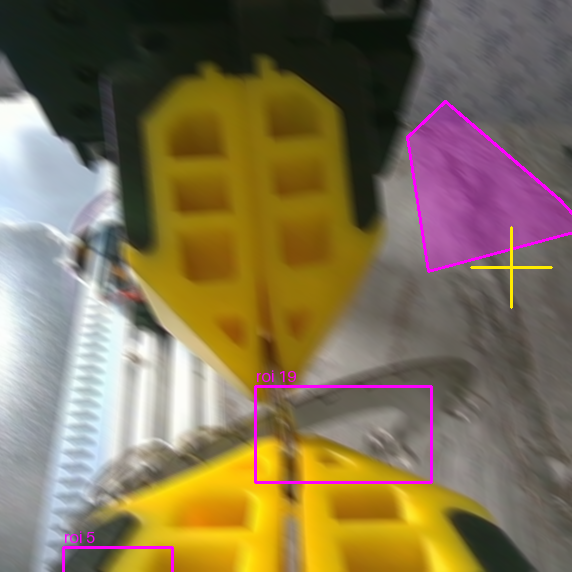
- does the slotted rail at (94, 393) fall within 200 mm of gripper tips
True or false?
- False.
